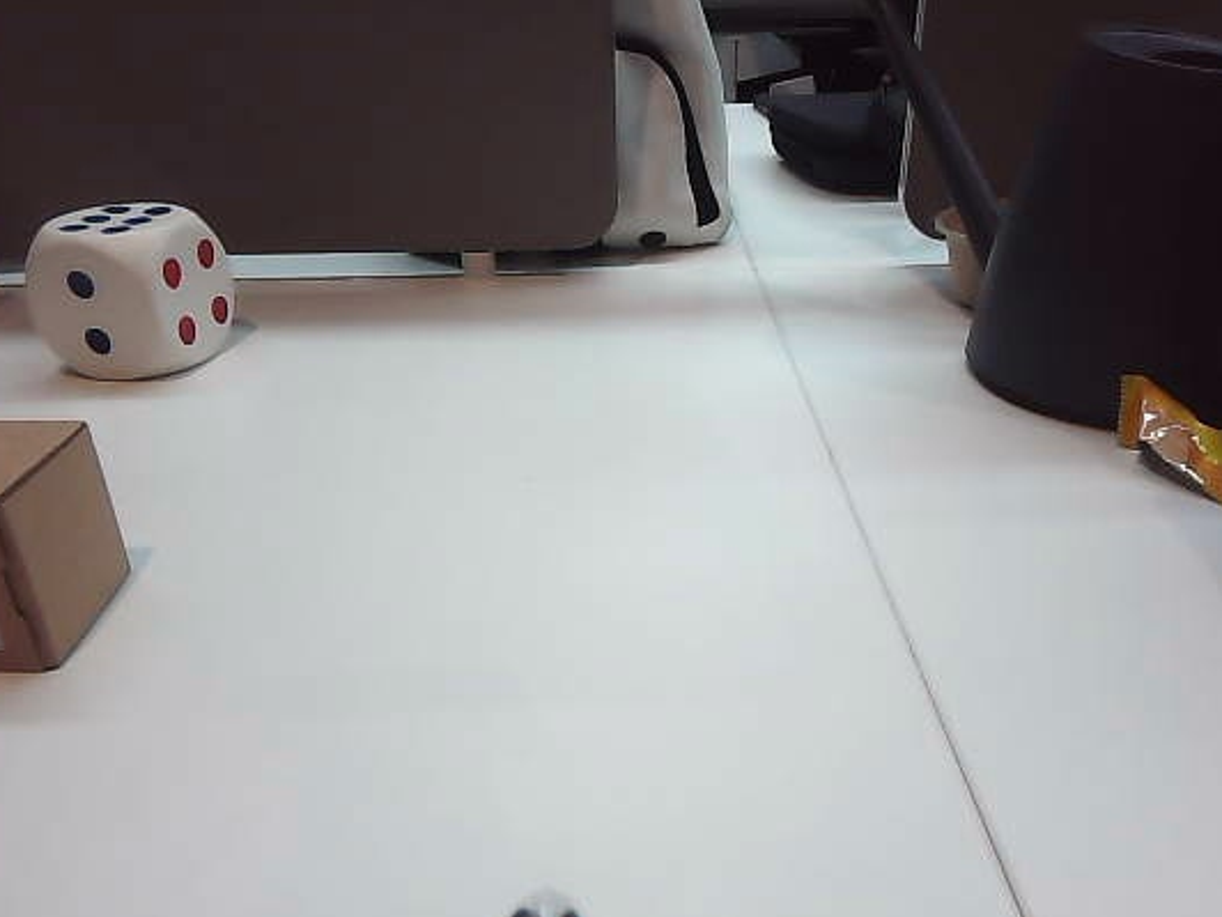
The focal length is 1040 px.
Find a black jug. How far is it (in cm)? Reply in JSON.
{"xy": [1135, 212], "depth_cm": 48.6}
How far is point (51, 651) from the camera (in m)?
0.36
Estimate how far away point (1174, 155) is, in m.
0.47
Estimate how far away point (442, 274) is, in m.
0.76
